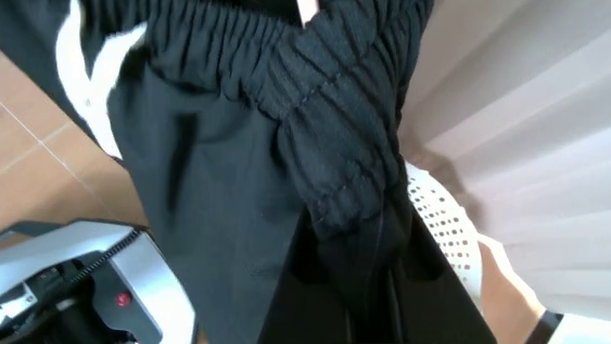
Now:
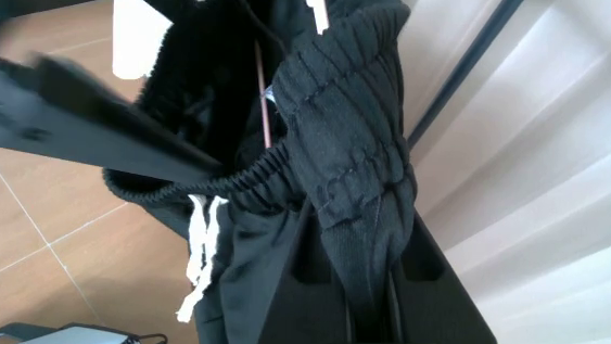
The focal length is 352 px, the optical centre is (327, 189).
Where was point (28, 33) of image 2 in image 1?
out of view
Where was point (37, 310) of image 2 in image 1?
[47, 207]
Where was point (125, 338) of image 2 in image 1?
[130, 229]
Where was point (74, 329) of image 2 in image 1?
[80, 224]
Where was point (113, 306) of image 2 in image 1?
[120, 199]
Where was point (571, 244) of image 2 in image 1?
out of view
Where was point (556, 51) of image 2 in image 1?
out of view
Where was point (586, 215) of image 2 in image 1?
out of view
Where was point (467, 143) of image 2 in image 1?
out of view
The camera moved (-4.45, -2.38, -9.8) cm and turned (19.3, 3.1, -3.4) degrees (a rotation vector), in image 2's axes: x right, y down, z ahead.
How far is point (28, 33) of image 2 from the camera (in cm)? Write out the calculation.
Same point in image 1: out of view, so can't triangulate
Depth by eye ≈ 149.7 cm
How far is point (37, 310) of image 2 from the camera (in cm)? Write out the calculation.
Same point in image 1: (47, 207)
Lens distortion: small
Corrected for the turn = (47, 207) rotated by (-19.3, -3.1, 3.4) degrees = (-12, 317)
Disparity in x = -12 − 37 = -49 px
Pixels from centre = -12 − 327 = -339 px
Depth = (focal length × move right − pixels from centre × move ahead) / disparity = (352 × (-4.45) − (-339) × (-9.8)) / (-49) = (-1566.4 − 3322.2) / (-49) = -4888.6 / (-49) = 99.8 cm
